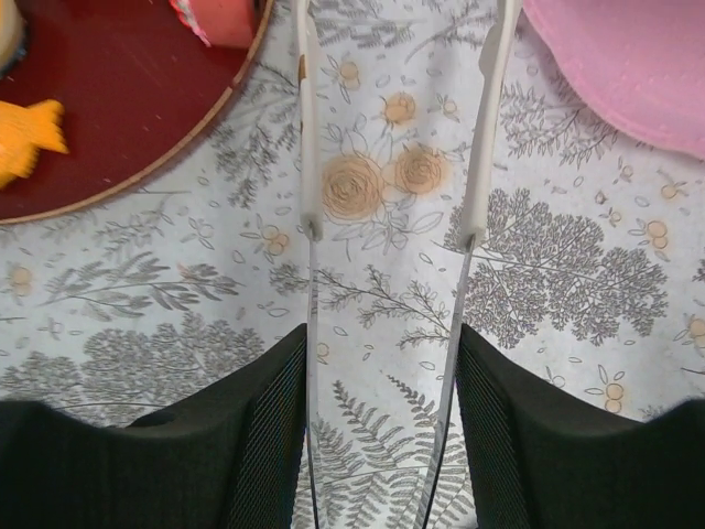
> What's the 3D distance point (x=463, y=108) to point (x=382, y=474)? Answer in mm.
212
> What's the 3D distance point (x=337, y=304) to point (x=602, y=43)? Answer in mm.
220
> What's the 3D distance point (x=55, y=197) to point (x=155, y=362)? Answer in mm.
109
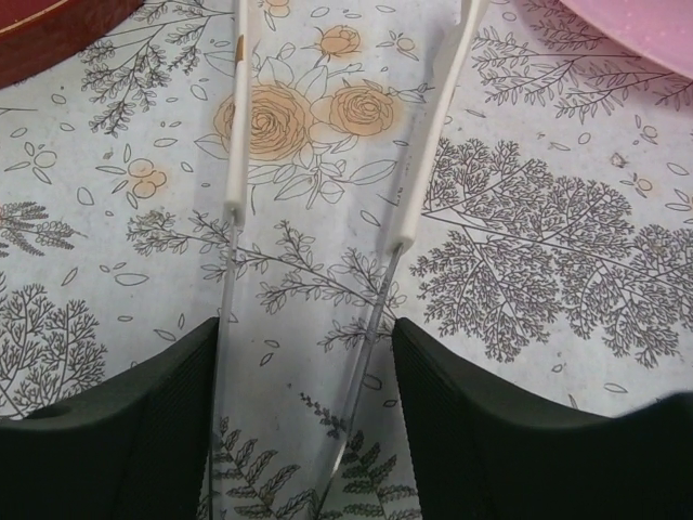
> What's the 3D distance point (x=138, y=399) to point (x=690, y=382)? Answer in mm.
175
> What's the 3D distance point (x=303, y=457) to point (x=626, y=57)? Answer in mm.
223
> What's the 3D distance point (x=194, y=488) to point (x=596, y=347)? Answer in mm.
136
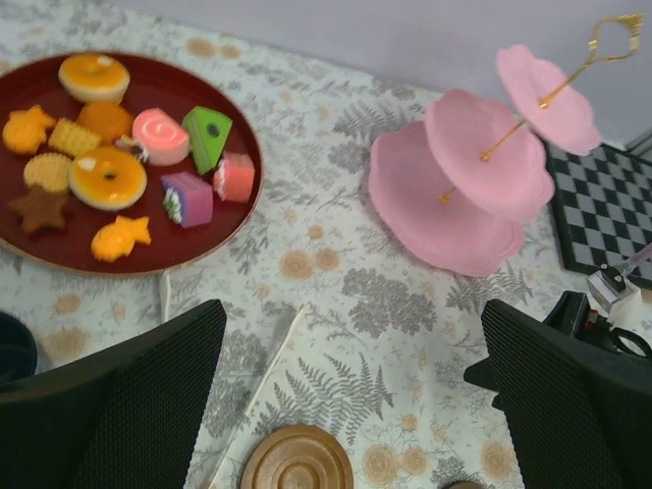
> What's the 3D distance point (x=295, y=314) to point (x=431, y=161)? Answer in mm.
335
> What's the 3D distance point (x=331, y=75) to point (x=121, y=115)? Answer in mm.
326
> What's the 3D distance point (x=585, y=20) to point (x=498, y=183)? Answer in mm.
343
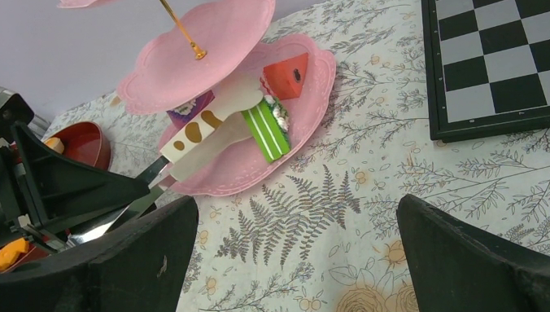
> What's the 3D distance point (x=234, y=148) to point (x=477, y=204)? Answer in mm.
279
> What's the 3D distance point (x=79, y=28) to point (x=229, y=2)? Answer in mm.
372
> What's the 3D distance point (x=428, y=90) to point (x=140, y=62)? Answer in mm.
336
